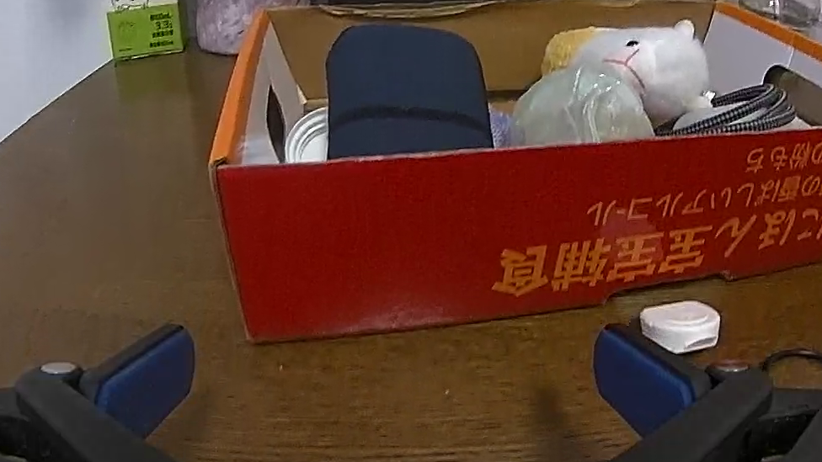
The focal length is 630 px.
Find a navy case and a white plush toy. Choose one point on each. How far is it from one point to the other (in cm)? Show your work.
Navy case: at (405, 100), depth ≈ 25.8 cm
White plush toy: at (662, 62), depth ≈ 28.3 cm
Gap in the image plane ≈ 12.8 cm
Depth gap = 28.3 - 25.8 = 2.5 cm
Total distance = √(gap in the image plane² + depth gap²) = √(12.8² + 2.5²) = 13.0 cm
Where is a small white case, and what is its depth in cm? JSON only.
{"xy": [680, 325], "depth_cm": 19.2}
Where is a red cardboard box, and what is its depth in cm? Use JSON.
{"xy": [569, 235], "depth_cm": 20.3}
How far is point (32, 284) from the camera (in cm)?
24.4
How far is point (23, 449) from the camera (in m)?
0.08
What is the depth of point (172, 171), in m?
0.34
